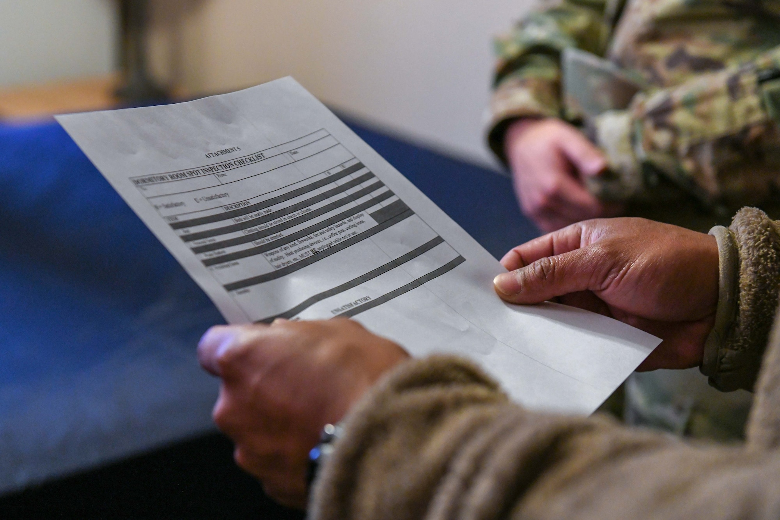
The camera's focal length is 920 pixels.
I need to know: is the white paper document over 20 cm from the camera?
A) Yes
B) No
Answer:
A
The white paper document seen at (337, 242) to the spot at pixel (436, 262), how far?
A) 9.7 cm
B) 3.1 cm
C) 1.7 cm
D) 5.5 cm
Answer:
D
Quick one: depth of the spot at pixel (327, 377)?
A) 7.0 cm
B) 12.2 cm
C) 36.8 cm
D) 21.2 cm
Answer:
C
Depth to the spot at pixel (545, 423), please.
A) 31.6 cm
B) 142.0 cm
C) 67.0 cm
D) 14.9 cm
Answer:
A
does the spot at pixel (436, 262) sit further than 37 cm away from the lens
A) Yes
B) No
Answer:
A
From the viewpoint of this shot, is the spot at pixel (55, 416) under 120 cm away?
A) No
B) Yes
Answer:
B
